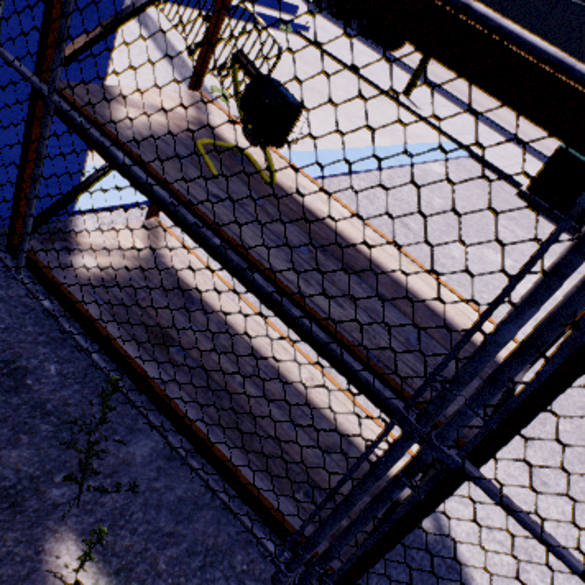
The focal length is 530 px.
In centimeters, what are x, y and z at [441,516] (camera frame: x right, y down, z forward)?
(85, 127, 293)

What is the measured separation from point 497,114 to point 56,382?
19930 millimetres

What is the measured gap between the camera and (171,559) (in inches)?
84.0

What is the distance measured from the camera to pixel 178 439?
2.59 meters

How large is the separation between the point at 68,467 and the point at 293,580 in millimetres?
1066

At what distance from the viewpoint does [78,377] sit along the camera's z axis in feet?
8.59

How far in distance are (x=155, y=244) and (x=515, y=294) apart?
428 centimetres

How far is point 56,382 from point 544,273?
2205 mm

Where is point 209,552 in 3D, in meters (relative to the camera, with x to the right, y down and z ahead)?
(-0.35, 1.11, 2.22)

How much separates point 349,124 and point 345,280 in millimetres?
6602

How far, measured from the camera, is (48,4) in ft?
7.66

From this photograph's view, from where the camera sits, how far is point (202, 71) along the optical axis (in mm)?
3224

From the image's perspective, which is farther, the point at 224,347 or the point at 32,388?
the point at 224,347

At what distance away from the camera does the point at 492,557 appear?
286 centimetres

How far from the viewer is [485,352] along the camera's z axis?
57.2 inches

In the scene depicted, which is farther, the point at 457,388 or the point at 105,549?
the point at 105,549

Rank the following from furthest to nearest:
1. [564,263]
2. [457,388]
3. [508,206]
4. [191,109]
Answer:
1. [508,206]
2. [191,109]
3. [457,388]
4. [564,263]

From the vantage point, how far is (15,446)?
2.22 metres

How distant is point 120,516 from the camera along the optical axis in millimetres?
2181

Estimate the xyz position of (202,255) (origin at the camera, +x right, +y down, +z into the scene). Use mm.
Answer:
(-652, -269, 3891)

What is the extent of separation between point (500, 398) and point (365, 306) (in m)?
0.70

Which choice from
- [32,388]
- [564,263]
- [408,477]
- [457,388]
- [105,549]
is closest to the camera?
[564,263]

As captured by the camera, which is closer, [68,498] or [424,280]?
[68,498]
